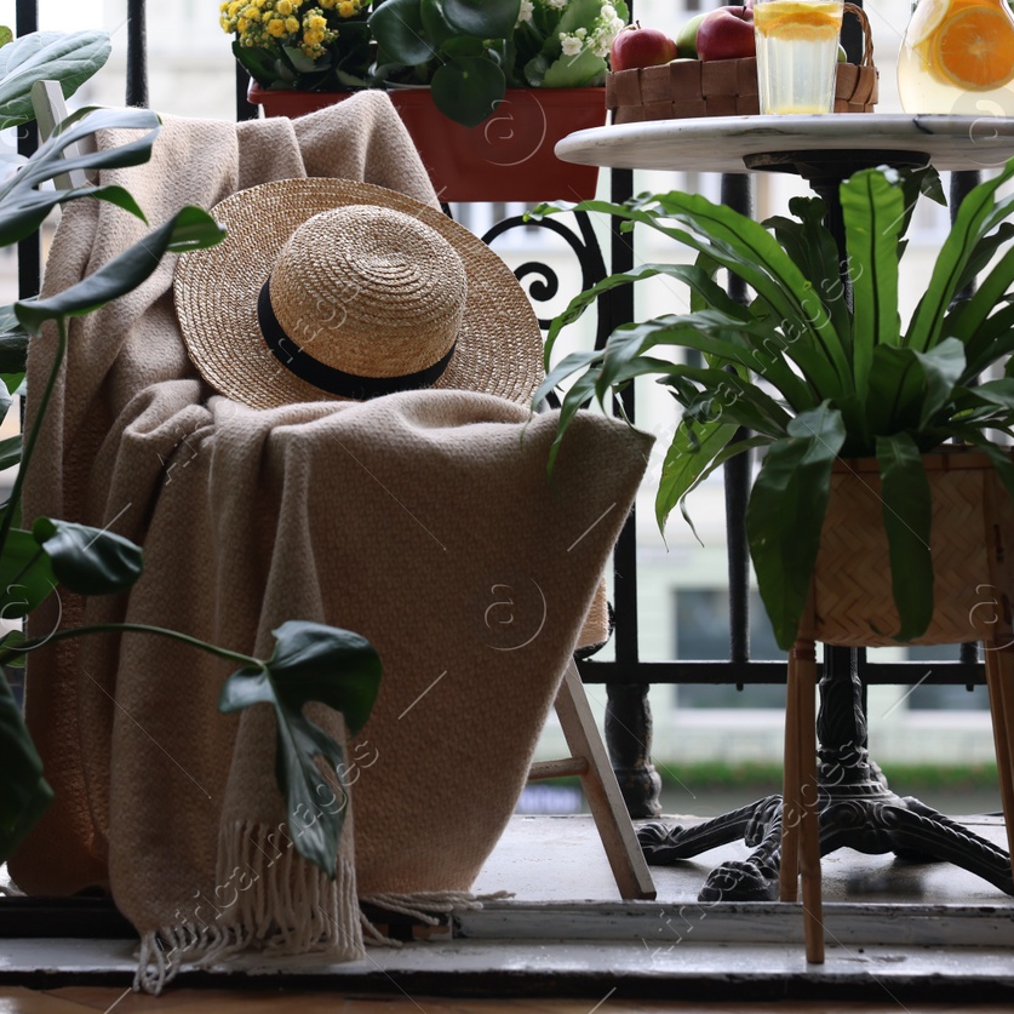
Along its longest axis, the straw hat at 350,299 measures 0.36 m.
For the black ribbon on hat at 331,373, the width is 0.02 m.
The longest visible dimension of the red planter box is 0.38 m.
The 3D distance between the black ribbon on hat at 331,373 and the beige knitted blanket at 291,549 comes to 0.28 m.
